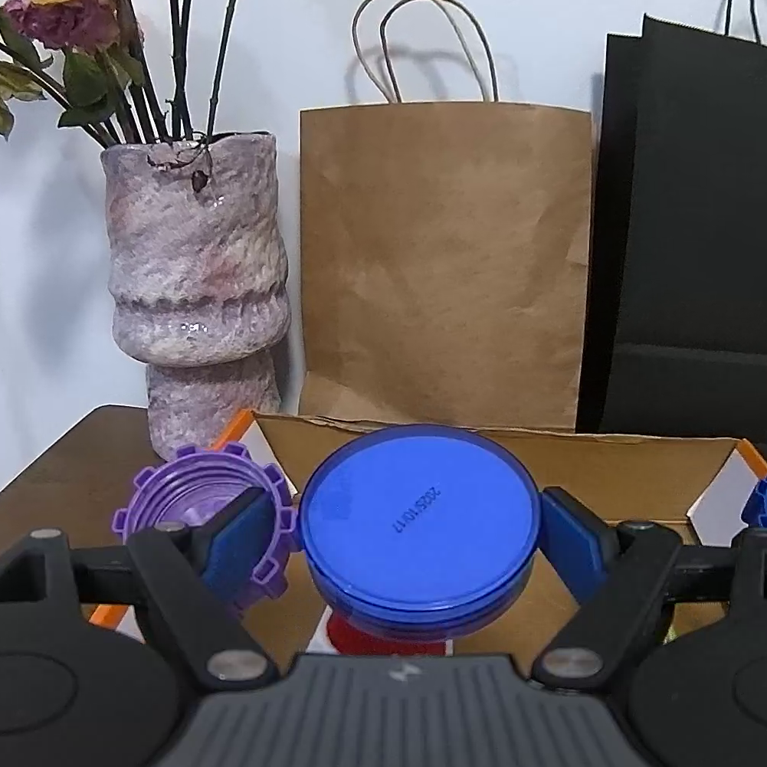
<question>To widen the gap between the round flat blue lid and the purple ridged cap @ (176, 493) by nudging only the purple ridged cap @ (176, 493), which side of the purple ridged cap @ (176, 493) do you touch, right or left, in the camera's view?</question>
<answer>right</answer>
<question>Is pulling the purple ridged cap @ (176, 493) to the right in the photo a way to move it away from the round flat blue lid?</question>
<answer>no</answer>
